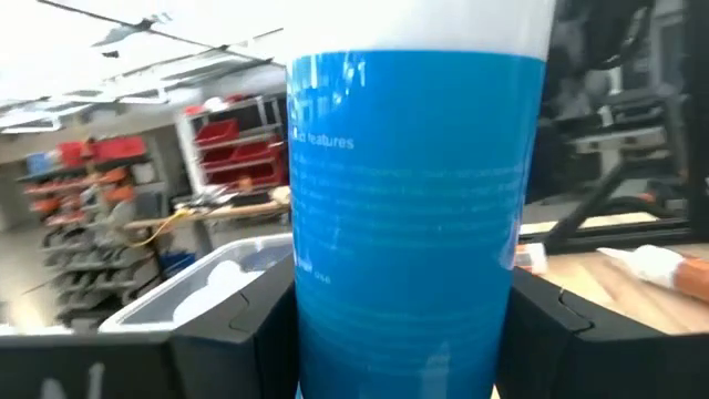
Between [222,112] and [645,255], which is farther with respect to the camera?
[222,112]

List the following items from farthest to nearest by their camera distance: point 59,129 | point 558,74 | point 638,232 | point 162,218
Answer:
point 59,129, point 162,218, point 638,232, point 558,74

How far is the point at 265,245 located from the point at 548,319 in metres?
0.509

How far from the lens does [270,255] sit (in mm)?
540

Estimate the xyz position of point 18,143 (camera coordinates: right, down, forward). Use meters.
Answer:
(-4.002, -0.700, 4.191)

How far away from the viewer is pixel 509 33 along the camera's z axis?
2.25 inches

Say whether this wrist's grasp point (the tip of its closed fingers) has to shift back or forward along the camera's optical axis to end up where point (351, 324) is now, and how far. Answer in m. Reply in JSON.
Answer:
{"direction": "back", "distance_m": 0.040}

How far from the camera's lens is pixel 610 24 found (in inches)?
10.19

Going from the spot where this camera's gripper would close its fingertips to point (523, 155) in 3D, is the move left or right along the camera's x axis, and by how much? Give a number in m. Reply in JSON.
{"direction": "right", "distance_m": 0.021}

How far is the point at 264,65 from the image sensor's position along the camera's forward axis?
5021 millimetres

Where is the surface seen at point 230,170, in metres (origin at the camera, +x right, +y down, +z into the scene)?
(-1.698, -0.440, 4.812)

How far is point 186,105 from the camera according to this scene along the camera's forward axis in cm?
506.8

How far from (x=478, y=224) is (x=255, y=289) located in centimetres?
4.7

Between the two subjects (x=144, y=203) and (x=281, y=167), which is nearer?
(x=144, y=203)

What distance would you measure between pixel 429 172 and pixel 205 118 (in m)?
5.432

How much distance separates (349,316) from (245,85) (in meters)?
5.472

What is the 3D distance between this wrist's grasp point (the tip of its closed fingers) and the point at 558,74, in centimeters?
23.6

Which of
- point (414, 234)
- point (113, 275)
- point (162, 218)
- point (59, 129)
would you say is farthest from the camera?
point (59, 129)

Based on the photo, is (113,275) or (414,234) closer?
(414,234)

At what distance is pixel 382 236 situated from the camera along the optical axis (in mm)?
64

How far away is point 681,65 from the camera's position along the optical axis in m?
0.539

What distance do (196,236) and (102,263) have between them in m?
0.671

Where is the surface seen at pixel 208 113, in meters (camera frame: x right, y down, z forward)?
(-2.038, -1.225, 4.902)

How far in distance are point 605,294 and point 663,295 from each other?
0.063m

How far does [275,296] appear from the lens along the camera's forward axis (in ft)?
0.237

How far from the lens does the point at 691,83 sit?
1.758ft

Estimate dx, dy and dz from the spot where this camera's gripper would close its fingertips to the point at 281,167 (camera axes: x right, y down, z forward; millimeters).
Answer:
(-1002, -479, 4616)
